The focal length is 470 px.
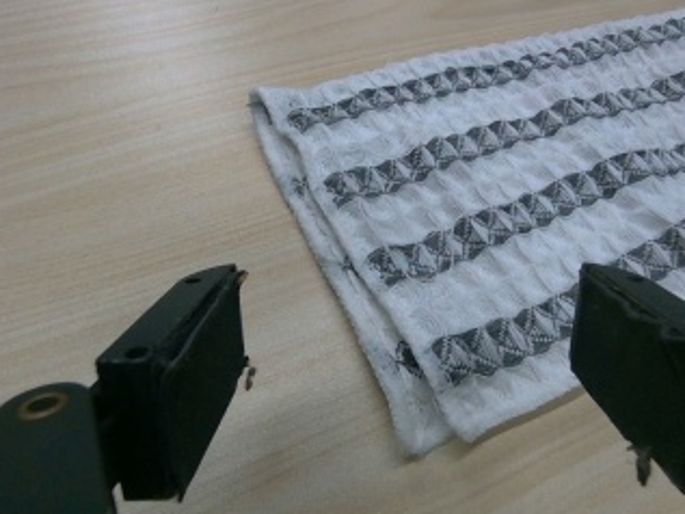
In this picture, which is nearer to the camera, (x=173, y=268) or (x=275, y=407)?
(x=275, y=407)

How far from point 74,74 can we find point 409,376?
175 mm

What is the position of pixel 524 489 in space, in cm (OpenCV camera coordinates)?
(4.7, 6.0, 11.8)

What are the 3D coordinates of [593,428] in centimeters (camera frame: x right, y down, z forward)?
(7.0, 4.8, 12.7)

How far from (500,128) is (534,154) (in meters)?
0.02

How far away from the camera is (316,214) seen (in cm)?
16.1

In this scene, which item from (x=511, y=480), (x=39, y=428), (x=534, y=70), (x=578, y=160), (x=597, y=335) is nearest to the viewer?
(x=39, y=428)

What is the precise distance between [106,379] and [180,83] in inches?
6.19

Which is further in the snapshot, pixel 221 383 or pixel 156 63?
pixel 156 63

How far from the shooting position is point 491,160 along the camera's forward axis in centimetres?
17.7

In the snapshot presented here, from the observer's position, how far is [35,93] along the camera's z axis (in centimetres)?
18.5

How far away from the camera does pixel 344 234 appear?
15.7cm

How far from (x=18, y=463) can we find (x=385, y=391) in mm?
91

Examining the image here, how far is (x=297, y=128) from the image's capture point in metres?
0.18

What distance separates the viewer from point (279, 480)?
11.8 centimetres

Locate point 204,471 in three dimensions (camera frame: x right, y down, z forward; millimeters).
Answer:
(-34, 54, 119)

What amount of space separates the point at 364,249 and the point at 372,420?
0.05 metres

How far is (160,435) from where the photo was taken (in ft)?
0.22

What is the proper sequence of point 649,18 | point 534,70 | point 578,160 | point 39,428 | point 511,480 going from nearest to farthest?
point 39,428 < point 511,480 < point 578,160 < point 534,70 < point 649,18

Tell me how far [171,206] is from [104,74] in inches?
2.96

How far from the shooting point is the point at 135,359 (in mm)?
65

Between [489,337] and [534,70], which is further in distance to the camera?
[534,70]

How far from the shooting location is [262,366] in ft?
0.44
